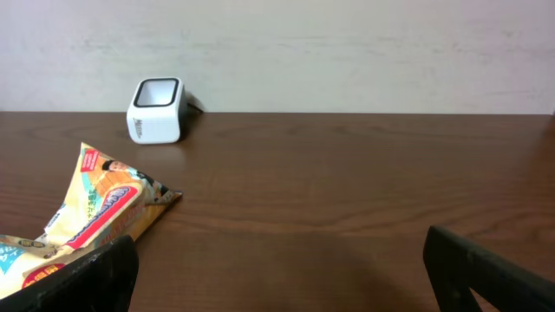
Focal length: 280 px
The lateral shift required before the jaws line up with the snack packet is 0.164 meters to the left.
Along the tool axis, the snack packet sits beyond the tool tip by 0.169 meters.
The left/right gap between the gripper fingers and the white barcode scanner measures 0.198 meters to the left.
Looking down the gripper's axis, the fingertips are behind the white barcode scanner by 0.380 meters.
